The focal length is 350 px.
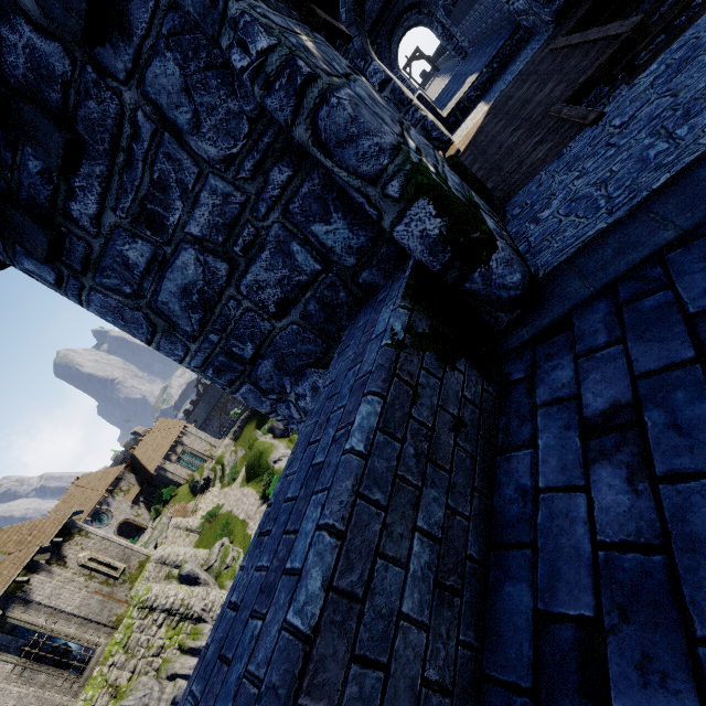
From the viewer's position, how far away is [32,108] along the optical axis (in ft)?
8.70

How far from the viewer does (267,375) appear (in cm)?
416

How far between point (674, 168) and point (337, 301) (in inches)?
106

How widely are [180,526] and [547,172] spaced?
3721 cm

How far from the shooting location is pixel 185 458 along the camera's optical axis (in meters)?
44.0

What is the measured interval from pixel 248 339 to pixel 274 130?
2026 mm

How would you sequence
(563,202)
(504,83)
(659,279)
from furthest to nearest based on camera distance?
1. (504,83)
2. (563,202)
3. (659,279)

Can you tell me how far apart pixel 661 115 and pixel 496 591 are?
3.83 metres

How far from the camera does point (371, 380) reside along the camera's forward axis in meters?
2.15

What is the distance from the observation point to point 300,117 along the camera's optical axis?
7.73 ft

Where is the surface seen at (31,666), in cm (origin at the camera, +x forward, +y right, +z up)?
(1641, -1495, -1459)

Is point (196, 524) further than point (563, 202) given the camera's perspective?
Yes

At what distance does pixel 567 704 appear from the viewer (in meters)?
1.40

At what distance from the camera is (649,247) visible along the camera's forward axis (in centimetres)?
227

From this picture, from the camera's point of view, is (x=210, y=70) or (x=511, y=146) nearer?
(x=210, y=70)

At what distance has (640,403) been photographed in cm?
181

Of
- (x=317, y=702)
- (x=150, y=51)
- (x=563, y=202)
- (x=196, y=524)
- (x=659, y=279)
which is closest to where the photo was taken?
(x=317, y=702)

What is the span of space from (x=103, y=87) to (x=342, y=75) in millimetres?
1811

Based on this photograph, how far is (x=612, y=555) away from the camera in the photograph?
1.54 m

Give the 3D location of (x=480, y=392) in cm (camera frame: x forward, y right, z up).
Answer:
(259, 93, -29)

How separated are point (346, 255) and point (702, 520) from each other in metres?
2.70

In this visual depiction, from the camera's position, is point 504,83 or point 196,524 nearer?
point 504,83

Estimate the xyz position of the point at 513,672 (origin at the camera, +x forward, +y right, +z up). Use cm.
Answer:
(158, 72, -143)
